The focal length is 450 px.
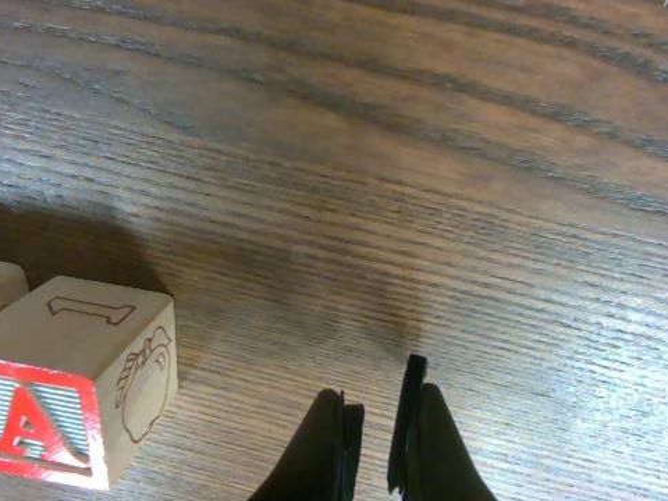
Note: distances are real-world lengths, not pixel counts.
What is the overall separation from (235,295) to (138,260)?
0.078ft

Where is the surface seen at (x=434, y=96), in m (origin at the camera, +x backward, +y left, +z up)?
(-0.082, -0.018, 0.028)

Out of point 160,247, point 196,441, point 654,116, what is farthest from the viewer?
point 196,441

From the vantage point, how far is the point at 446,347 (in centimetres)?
10.2

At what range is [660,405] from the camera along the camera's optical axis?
0.100 metres

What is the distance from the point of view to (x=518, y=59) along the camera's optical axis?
77 mm

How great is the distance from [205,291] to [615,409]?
99 millimetres

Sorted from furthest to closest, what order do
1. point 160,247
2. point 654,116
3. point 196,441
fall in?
point 196,441
point 160,247
point 654,116

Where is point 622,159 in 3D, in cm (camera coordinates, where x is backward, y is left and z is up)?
(-8.1, -5.3, 1.7)

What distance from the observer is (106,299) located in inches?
4.03

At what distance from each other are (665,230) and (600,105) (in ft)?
0.094

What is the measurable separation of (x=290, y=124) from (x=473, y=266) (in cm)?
4.7

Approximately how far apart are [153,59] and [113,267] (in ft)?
0.159

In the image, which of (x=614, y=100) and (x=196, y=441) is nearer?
(x=614, y=100)

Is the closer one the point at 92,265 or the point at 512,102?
the point at 512,102

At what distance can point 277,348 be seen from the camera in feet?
0.357

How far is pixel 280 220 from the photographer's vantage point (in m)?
0.096

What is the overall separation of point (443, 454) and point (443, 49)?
0.066 metres

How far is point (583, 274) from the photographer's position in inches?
3.56

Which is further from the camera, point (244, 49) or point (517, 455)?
point (517, 455)

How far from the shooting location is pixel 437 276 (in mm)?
95

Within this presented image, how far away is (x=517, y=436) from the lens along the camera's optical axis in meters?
0.109

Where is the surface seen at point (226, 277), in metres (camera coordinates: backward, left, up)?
(-0.103, 0.024, -0.006)
